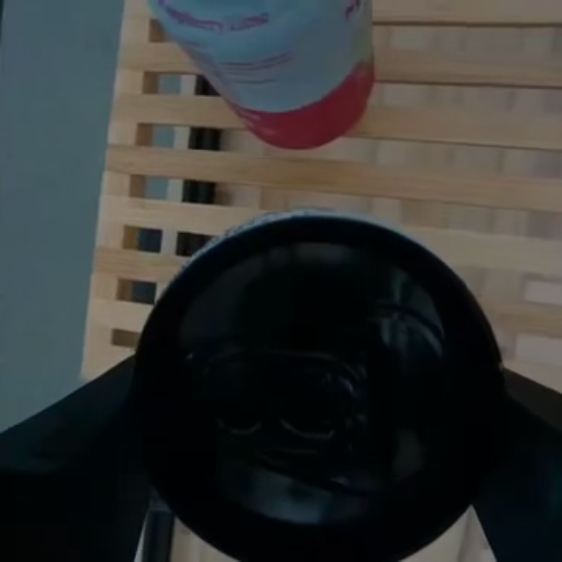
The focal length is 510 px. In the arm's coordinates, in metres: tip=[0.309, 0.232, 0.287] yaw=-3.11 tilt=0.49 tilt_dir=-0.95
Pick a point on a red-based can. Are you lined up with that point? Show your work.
Red-based can: at (267, 71)
Going straight down, the gripper lands at: (316, 374)
Offset right in the picture ≈ -0.020 m
Offset up in the picture ≈ 0.086 m
Picture right, in the arm's axes = (cos(yaw), sin(yaw)) = (cos(-3.11), sin(-3.11)) = (-1.000, -0.032)
Picture up, in the arm's axes = (-sin(yaw), cos(yaw)) = (0.032, -1.000)
Move = offset right * picture right + offset up * picture up = -0.020 * (-1.000, -0.032) + 0.086 * (0.032, -1.000) = (0.023, -0.085) m
New position = tip + move = (0.309, 0.232) + (0.023, -0.085) = (0.332, 0.147) m
Distance to move = sqrt(0.023^2 + (-0.085)^2) = 0.088 m
Lined up (within 0.02 m)? 0.088 >= 0.02, so no
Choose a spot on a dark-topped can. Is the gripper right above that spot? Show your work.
Dark-topped can: at (317, 384)
Going straight down, the gripper lands at: (316, 374)
Offset right in the picture ≈ 0.006 m
Offset up in the picture ≈ 0.002 m
Picture right, in the arm's axes = (cos(yaw), sin(yaw)) = (cos(-3.11), sin(-3.11)) = (-1.000, -0.032)
Picture up, in the arm's axes = (-sin(yaw), cos(yaw)) = (0.032, -1.000)
Move = offset right * picture right + offset up * picture up = 0.006 * (-1.000, -0.032) + 0.002 * (0.032, -1.000) = (-0.006, -0.002) m
New position = tip + move = (0.309, 0.232) + (-0.006, -0.002) = (0.303, 0.230) m
Distance to move = sqrt((-0.006)^2 + (-0.002)^2) = 0.006 m
Lined up (within 0.02 m)? 0.006 < 0.02, so yes
